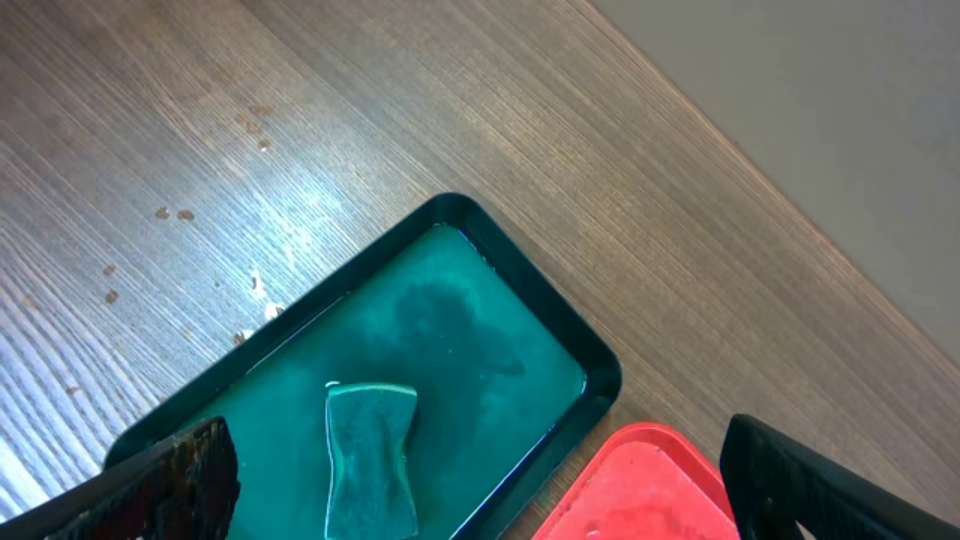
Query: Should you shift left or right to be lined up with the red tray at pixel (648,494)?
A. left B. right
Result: B. right
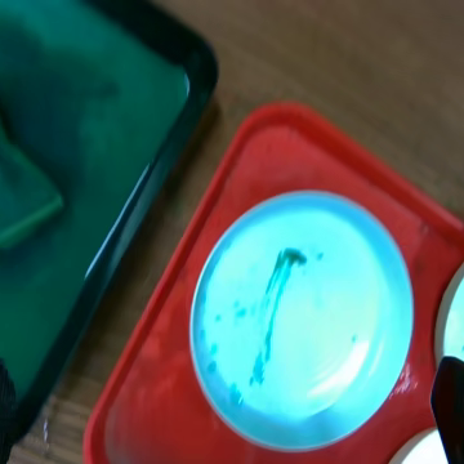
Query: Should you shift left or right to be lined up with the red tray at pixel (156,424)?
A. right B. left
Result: B. left
